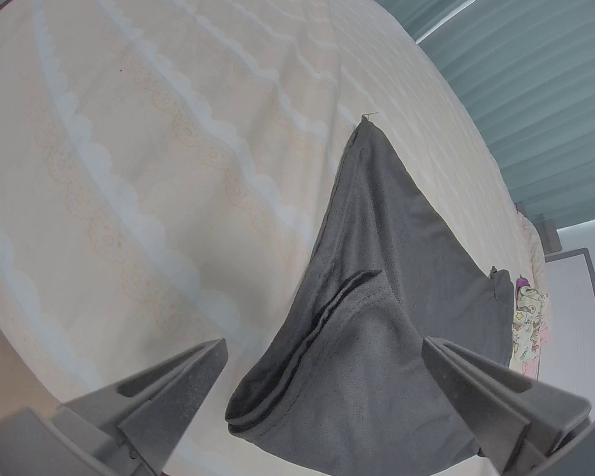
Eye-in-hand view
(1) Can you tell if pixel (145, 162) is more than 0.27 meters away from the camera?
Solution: no
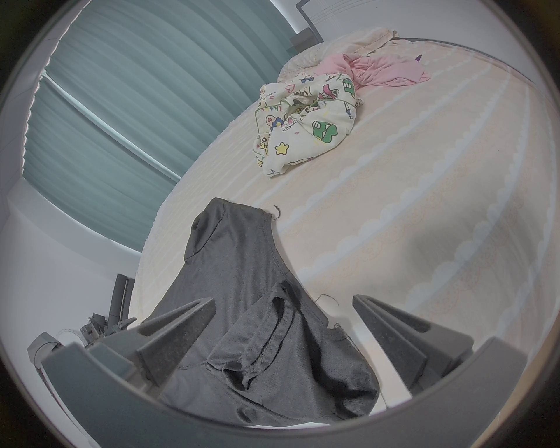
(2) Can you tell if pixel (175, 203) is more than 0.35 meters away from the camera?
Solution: yes
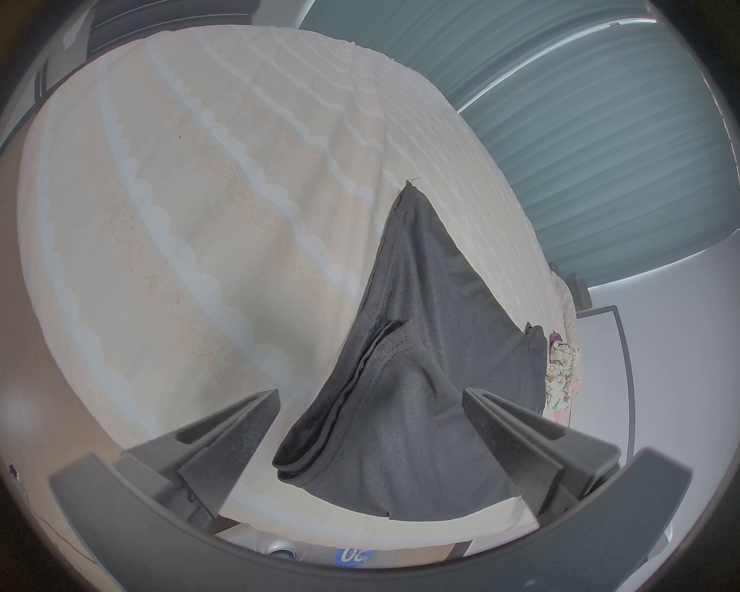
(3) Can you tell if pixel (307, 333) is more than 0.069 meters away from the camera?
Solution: yes
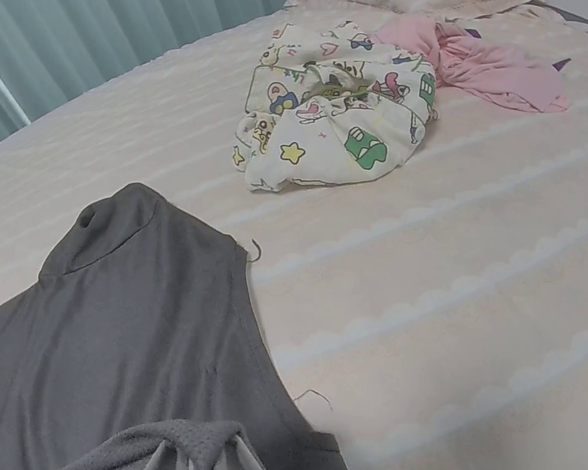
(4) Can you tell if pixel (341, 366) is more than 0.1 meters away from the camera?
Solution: yes
